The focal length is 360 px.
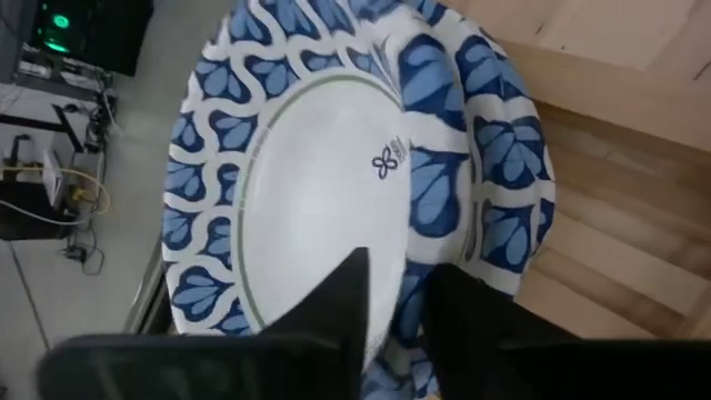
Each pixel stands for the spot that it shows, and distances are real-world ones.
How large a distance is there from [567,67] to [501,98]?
0.080 metres

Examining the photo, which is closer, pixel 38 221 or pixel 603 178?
pixel 603 178

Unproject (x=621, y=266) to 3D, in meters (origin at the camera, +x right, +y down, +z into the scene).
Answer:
(0.106, 0.026, 0.147)

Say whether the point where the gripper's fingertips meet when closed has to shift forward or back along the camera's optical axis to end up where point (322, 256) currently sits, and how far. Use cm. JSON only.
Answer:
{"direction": "forward", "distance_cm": 7.9}

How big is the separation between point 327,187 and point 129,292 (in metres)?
2.667

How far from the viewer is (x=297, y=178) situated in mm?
201

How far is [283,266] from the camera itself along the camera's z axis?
0.662 ft

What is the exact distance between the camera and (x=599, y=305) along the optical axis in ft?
0.492

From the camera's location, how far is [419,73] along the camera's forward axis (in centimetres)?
8.5

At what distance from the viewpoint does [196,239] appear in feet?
0.668

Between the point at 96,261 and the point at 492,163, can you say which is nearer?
the point at 492,163

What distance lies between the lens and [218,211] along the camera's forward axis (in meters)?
0.210

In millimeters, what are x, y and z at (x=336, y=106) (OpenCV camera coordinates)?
(-14, -48, 177)

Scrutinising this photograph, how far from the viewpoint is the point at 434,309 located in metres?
0.080

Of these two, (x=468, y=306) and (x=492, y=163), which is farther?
(x=492, y=163)

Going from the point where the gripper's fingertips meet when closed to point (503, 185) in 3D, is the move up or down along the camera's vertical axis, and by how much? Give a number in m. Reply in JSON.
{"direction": "up", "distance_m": 0.024}

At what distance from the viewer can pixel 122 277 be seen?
7.802 ft

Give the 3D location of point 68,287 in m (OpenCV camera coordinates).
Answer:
(-2.382, 0.672, 2.871)

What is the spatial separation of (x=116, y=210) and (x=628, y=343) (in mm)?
3062

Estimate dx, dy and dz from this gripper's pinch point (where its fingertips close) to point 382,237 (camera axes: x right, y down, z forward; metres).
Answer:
(-0.002, -0.004, 0.049)

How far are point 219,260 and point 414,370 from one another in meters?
0.153

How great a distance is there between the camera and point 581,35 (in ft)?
0.518

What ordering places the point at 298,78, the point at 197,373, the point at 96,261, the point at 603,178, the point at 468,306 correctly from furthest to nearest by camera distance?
1. the point at 96,261
2. the point at 298,78
3. the point at 603,178
4. the point at 468,306
5. the point at 197,373

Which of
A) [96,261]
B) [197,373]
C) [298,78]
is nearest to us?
[197,373]

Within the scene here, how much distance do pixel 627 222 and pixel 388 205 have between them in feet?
0.321

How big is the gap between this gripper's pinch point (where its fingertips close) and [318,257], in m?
0.089

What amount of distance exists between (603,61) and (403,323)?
0.477ft
